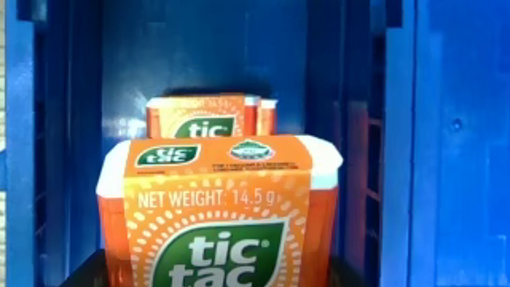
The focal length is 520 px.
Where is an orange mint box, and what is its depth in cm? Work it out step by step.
Position in the image: (217, 204)
Endpoints: (107, 257), (327, 257)
Apparent size = 327 - 107 = 220 px
True size ≈ 3.5 cm
Depth = focal length · true size / apparent size = 520 · 3.5 / 220 = 8.3 cm
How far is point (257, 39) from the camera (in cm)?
20.1
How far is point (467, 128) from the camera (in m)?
0.206
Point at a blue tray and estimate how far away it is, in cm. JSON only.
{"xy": [472, 18], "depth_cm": 20.5}
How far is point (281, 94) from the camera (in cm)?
20.2
